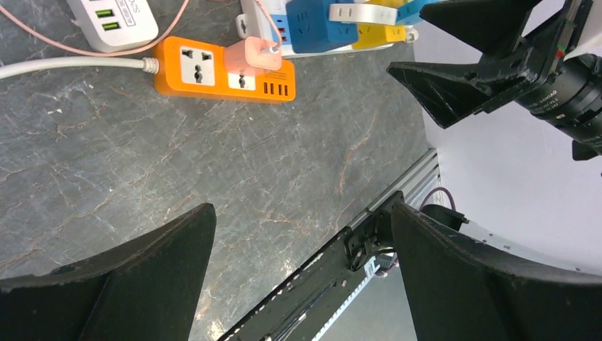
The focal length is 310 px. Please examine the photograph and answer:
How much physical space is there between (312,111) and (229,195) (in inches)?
7.06

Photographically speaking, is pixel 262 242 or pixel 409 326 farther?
pixel 409 326

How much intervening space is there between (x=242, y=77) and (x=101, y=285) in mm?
292

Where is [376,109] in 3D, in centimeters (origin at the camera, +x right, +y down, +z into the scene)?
(13.2, -11.7, 57.5)

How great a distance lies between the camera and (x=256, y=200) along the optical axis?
1.276ft

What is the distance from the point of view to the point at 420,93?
28.8cm

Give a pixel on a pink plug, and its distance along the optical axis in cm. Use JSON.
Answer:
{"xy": [253, 53], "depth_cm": 28.7}

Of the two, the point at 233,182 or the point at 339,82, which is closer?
the point at 233,182

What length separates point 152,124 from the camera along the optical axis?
0.295m

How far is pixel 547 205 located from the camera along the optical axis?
2.170 ft

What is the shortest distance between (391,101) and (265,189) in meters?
0.348

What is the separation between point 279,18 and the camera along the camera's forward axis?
360mm

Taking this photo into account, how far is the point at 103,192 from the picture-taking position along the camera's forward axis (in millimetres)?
269

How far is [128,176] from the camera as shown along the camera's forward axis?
0.283m

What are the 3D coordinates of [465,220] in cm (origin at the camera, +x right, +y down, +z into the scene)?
(25.0, 7.7, 47.9)

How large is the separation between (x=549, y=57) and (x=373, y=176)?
38.4 cm

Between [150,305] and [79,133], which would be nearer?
[150,305]

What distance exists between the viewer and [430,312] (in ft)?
0.341

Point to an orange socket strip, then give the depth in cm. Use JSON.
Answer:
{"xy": [186, 65], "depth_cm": 28.5}
